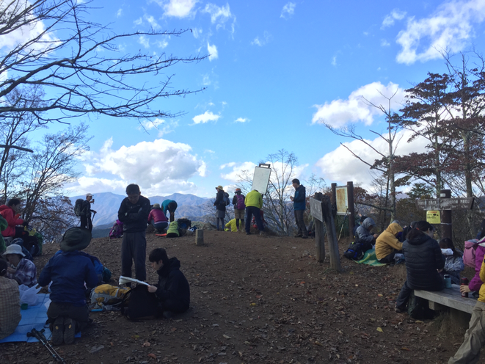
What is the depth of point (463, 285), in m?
6.062
